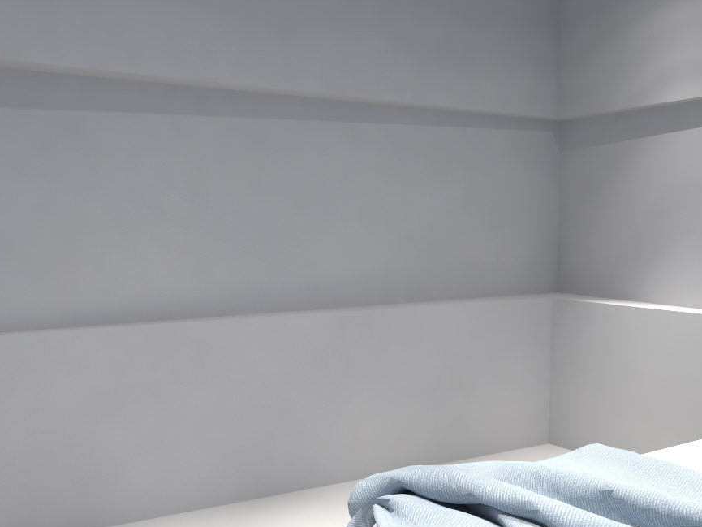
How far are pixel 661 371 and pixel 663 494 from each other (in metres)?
1.91

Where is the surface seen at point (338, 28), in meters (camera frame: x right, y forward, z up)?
(-0.06, 3.62, 1.18)

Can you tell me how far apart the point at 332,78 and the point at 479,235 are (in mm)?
1351

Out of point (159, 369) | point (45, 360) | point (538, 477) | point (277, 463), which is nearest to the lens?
point (538, 477)

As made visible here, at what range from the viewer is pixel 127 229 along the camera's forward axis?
3.28 meters

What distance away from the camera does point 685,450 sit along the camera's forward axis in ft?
9.70

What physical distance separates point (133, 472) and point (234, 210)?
1.30 m

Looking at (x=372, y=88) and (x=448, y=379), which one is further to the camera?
(x=448, y=379)

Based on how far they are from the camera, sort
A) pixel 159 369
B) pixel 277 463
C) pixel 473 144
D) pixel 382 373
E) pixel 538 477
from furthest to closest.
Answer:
pixel 473 144, pixel 382 373, pixel 277 463, pixel 159 369, pixel 538 477

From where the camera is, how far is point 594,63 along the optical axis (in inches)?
167

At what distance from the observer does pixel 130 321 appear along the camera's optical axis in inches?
130

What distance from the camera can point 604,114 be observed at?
14.2ft

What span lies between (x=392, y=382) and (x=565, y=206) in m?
1.69

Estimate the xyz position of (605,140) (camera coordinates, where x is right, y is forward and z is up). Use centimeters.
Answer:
(153, 431, 74)

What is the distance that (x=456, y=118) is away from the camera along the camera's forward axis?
4192mm

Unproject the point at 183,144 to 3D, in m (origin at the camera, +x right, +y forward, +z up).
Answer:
(-0.79, 3.39, 0.56)

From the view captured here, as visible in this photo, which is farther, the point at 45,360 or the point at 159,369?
the point at 159,369

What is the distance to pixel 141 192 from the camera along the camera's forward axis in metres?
3.31

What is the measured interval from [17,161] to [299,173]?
1.32m

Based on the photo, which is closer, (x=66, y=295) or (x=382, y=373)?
(x=66, y=295)

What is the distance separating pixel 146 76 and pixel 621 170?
271 centimetres

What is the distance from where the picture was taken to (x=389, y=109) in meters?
3.96

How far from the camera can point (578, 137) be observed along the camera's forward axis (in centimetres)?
449
